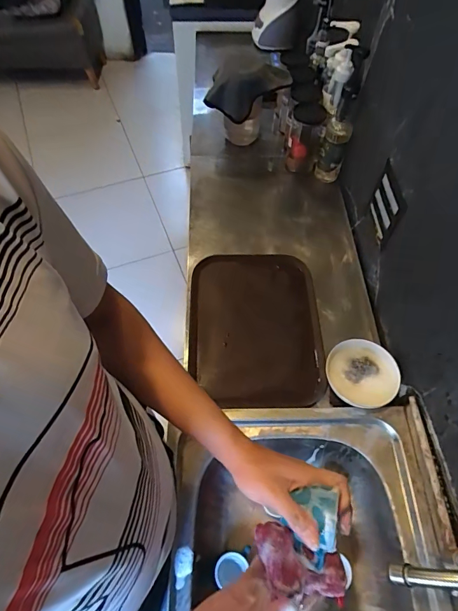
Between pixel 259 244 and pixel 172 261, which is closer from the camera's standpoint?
pixel 259 244

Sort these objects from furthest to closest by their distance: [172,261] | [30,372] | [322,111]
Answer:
[172,261]
[322,111]
[30,372]

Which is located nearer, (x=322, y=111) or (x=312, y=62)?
(x=322, y=111)

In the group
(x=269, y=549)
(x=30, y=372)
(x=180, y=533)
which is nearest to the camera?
(x=30, y=372)

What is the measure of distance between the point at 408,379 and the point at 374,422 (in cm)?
11.2

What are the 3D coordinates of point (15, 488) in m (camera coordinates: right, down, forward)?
(-0.136, 0.116, 0.239)

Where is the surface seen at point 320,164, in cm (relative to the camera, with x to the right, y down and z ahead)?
(27.4, -42.0, 112.1)

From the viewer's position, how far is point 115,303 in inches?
19.26

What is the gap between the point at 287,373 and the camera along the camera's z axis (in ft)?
2.75

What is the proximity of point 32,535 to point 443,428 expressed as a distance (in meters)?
0.64

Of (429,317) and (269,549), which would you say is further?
(429,317)

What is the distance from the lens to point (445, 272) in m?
0.69

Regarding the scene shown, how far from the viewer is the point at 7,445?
0.23 metres

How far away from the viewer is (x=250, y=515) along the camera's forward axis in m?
0.79

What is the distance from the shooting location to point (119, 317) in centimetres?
48.9

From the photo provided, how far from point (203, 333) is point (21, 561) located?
660 mm

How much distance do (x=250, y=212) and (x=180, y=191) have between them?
3.720 ft

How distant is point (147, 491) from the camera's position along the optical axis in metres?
0.37

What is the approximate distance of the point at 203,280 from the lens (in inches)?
36.97

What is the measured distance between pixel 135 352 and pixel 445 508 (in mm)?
570

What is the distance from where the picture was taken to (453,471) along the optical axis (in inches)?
24.46

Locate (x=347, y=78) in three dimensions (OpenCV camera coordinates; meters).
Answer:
(0.312, -0.596, 0.989)

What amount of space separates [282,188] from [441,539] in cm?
102.9
